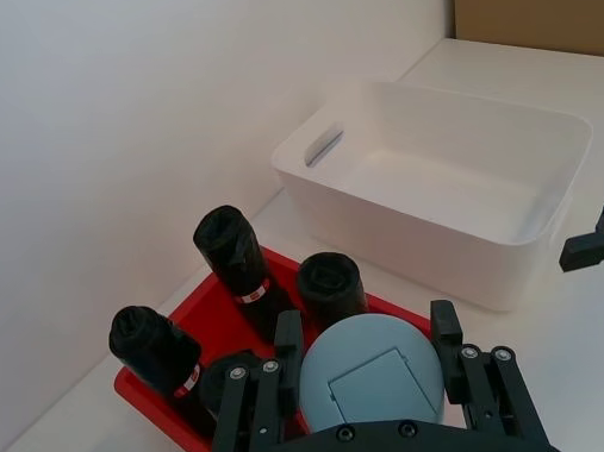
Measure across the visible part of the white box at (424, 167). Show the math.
Physical size ≈ 21.7 cm
Edges: (389, 268), (451, 92)
Size in the image = √((451 - 389)² + (268 - 92)²) = 187 px
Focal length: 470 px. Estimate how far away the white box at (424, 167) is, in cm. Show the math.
Depth = focal length × physical size / size in the image = 470 × 21.7 / 187 = 54.5 cm
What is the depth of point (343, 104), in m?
0.607
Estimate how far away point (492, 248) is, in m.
0.383
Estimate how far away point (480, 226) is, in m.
0.539
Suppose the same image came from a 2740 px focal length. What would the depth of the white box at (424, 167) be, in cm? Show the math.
Depth = focal length × physical size / size in the image = 2740 × 21.7 / 187 = 318.0 cm
